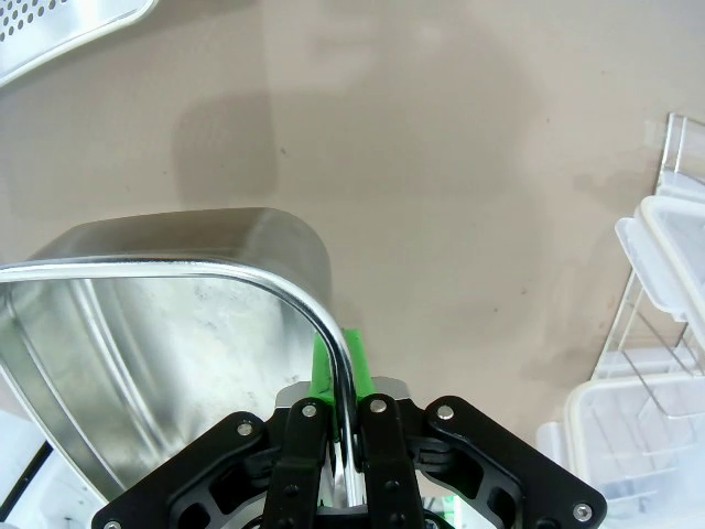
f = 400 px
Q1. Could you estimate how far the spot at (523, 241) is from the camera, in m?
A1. About 0.246 m.

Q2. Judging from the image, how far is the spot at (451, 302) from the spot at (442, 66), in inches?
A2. Roughly 6.0 in.

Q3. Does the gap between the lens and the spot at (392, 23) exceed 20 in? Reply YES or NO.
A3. NO

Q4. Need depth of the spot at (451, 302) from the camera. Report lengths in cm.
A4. 27.0 cm.

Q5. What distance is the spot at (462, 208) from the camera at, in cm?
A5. That's 23.9 cm.

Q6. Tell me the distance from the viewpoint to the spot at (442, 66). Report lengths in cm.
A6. 20.2 cm, roughly.

